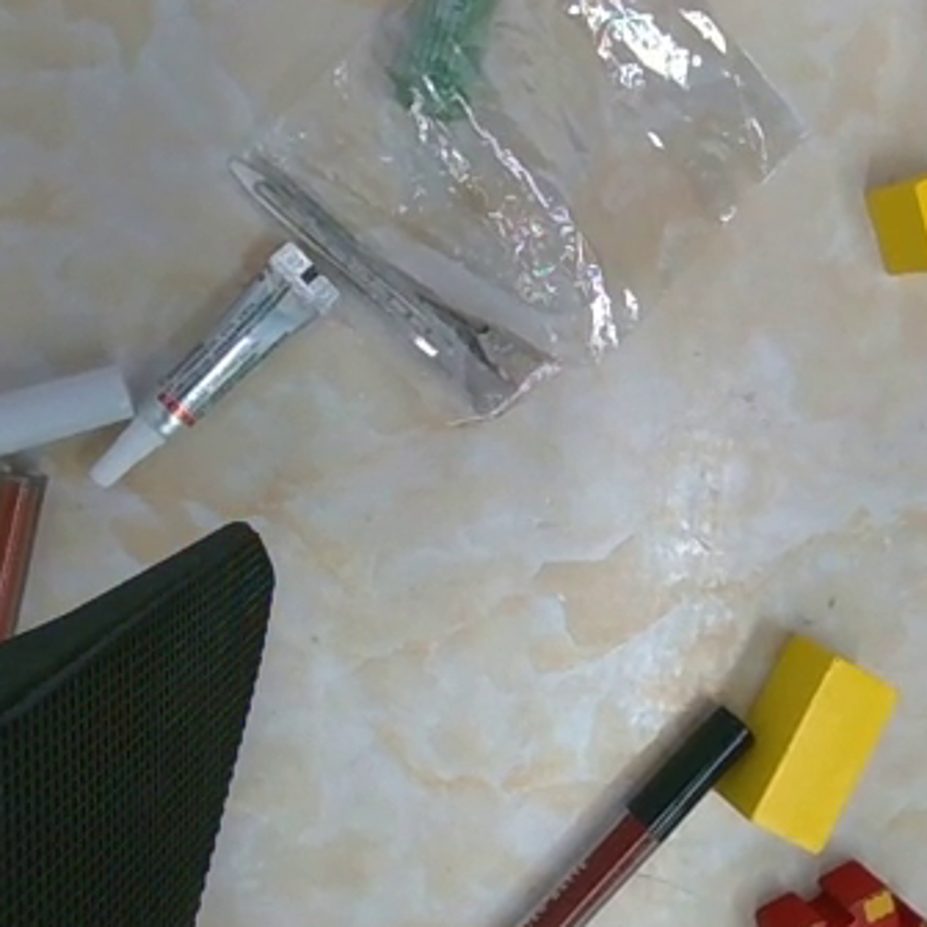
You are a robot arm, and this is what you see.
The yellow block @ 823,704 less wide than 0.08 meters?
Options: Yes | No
Yes
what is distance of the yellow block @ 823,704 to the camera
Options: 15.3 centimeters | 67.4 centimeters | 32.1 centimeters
32.1 centimeters
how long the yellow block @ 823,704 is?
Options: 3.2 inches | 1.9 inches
1.9 inches
